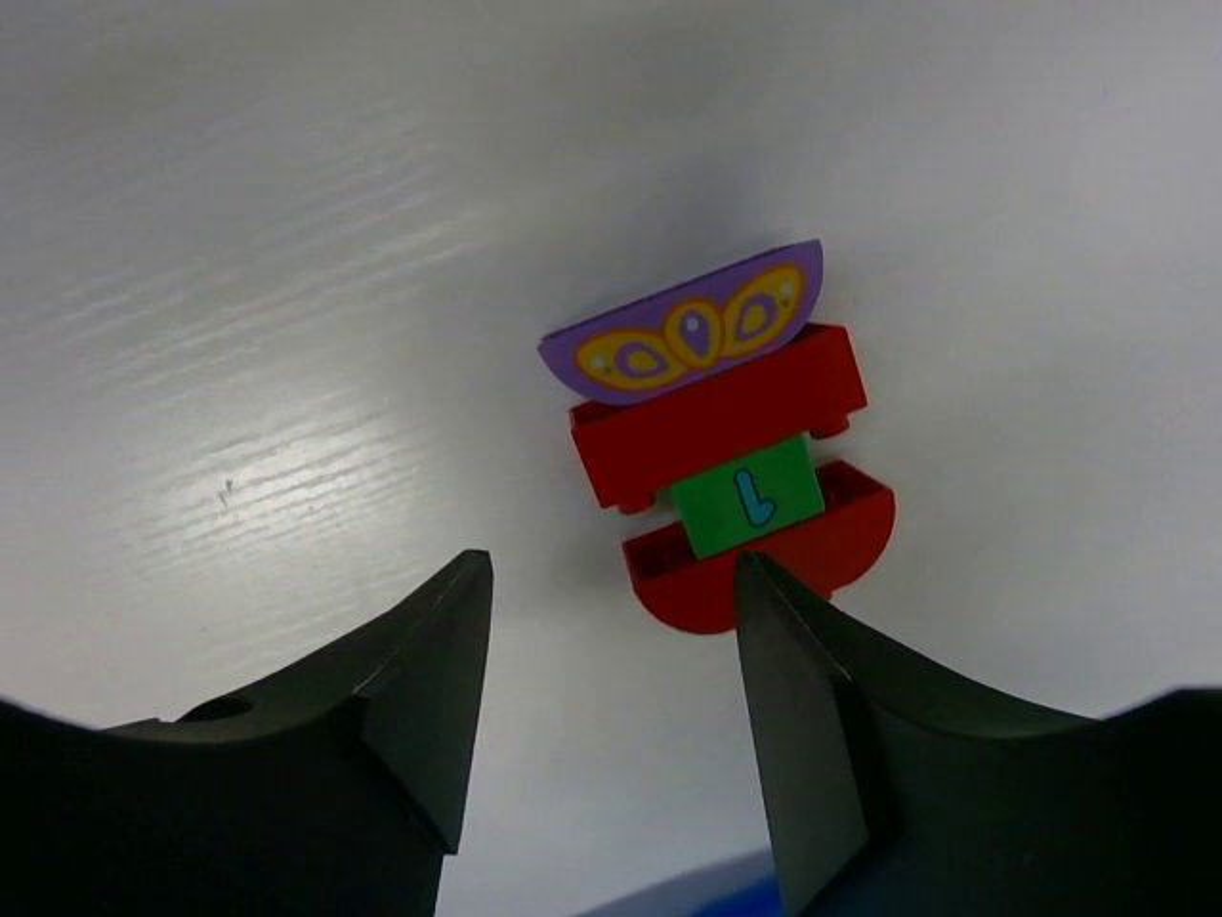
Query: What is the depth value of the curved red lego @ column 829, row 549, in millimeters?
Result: around 173 mm
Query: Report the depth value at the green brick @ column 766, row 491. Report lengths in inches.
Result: around 6.6 in
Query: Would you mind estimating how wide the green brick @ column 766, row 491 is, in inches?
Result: around 0.7 in
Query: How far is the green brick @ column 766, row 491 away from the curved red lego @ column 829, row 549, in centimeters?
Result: around 2.1 cm
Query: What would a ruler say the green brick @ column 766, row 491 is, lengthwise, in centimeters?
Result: around 3.1 cm
